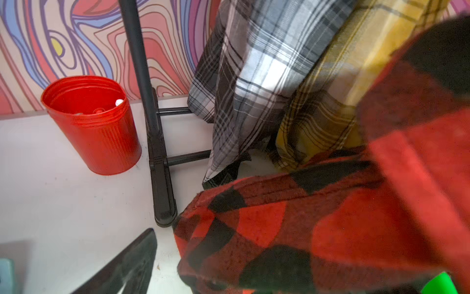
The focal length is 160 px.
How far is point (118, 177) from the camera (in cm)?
34.7
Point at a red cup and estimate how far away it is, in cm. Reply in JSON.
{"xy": [95, 124], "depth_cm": 25.6}
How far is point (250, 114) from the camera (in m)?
0.196
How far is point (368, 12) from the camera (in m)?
0.178
